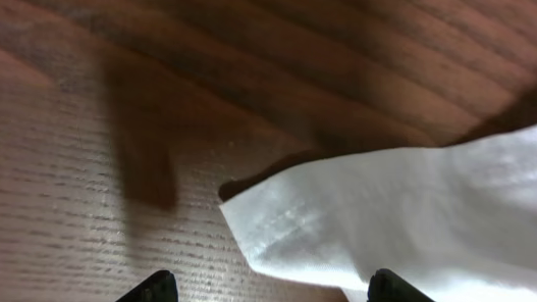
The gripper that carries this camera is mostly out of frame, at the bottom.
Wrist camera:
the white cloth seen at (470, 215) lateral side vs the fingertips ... right
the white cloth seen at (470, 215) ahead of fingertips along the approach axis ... 3.9 centimetres
